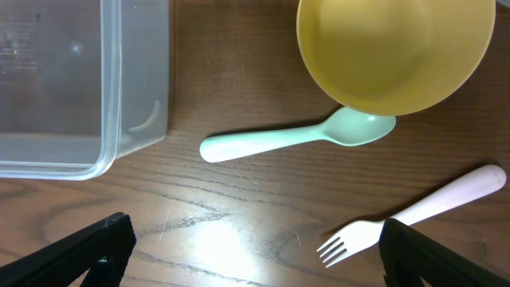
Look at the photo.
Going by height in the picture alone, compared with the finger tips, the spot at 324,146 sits higher.
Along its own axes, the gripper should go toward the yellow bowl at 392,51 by 11.0 centimetres right and 5.2 centimetres up.
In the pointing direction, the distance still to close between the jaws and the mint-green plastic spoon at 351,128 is 12.3 centimetres.
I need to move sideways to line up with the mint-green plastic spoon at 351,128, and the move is 7.9 centimetres right.
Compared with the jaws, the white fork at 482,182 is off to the right.
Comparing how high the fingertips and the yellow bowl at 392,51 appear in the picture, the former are lower.
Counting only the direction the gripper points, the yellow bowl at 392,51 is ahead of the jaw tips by 14.5 centimetres.
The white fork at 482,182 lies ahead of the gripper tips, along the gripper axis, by 10.2 centimetres.
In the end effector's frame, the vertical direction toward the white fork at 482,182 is down.
